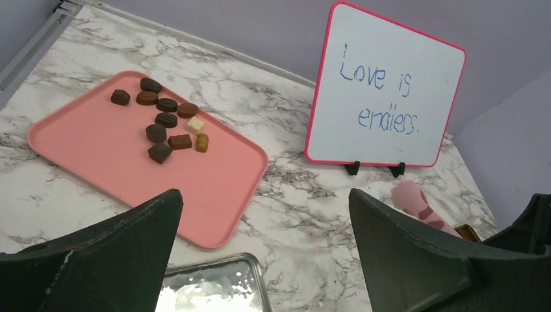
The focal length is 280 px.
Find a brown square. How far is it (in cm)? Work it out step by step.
Location: (179, 141)
Edge pixels: (168, 143), (191, 140)
Size in pixels = √((191 - 168)² + (143 - 140)²) = 23 px
Actual size ≈ 3.5 cm
Depth = focal length · actual size / size in pixels = 280 · 3.5 / 23 = 42.6 cm
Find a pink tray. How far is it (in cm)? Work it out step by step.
Location: (88, 138)
Edge pixels: (70, 102), (247, 204)
Size in pixels = √((247 - 70)² + (204 - 102)²) = 204 px
Actual size ≈ 30.8 cm
Depth = focal length · actual size / size in pixels = 280 · 30.8 / 204 = 42.3 cm
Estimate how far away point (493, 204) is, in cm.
82.4
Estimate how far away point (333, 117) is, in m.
0.553
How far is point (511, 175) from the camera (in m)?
0.807
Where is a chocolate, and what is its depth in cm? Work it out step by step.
Location: (165, 118)
Edge pixels: (157, 115), (176, 124)
Size in pixels = √((176 - 157)² + (124 - 115)²) = 21 px
Actual size ≈ 3.4 cm
Depth = focal length · actual size / size in pixels = 280 · 3.4 / 21 = 45.3 cm
